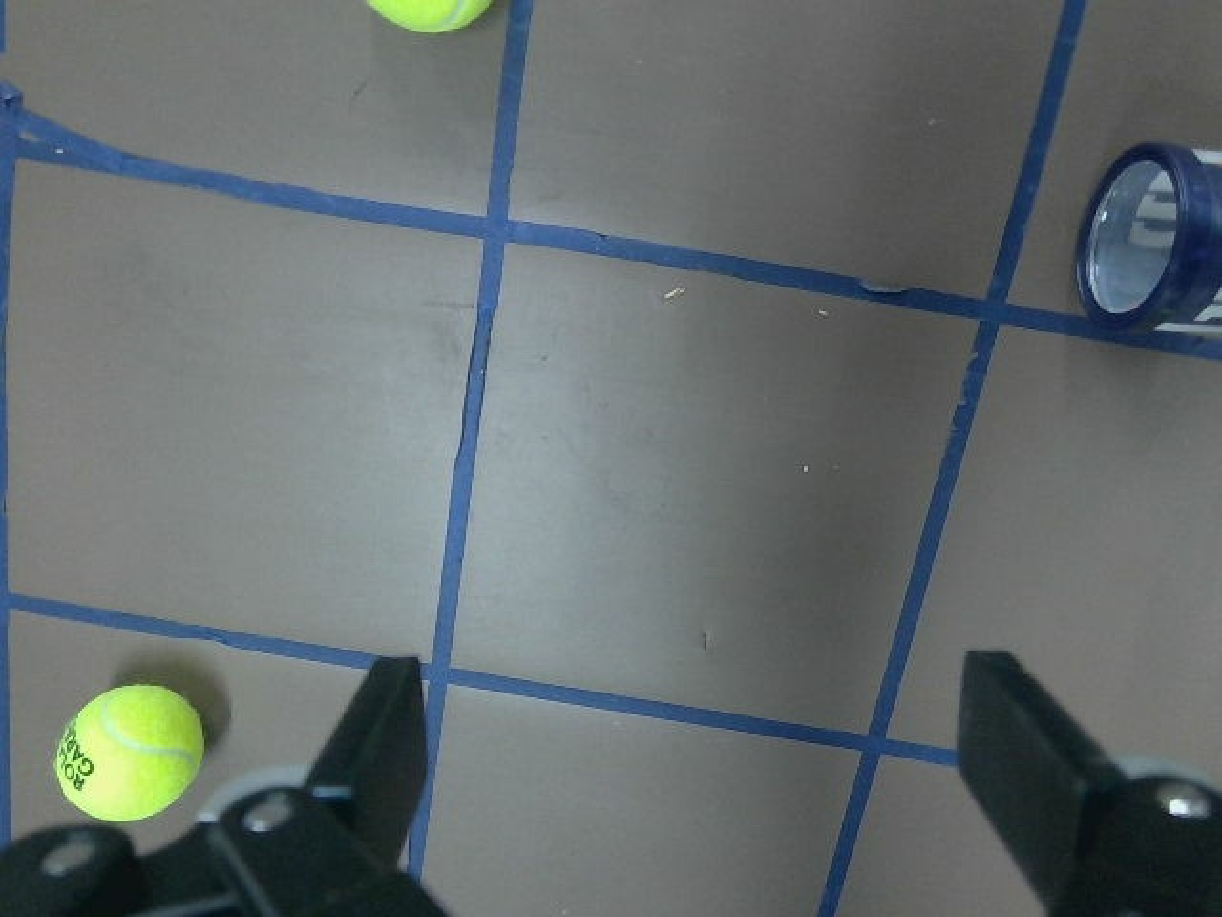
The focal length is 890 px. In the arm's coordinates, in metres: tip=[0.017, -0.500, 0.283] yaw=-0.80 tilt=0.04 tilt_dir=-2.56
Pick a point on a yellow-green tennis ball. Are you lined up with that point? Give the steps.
Yellow-green tennis ball: at (128, 753)
Going straight down, the gripper lands at: (667, 391)
Gap right in the picture: about -0.266 m
Gap up in the picture: about -0.169 m
Picture right, in the arm's axes = (cos(yaw), sin(yaw)) = (cos(-0.80), sin(-0.80)) = (0.697, -0.717)
Picture up, in the arm's axes = (-sin(yaw), cos(yaw)) = (0.717, 0.697)
Move = gap right * picture right + gap up * picture up = -0.266 * (0.697, -0.717) + (-0.169) * (0.717, 0.697) = (-0.307, 0.073) m
Target = tip + move = (0.017, -0.500) + (-0.307, 0.073) = (-0.290, -0.427) m
Length of the move = sqrt((-0.307)^2 + 0.073^2) = 0.316 m
Lined up (within 0.02 m)? 0.316 >= 0.02, so no
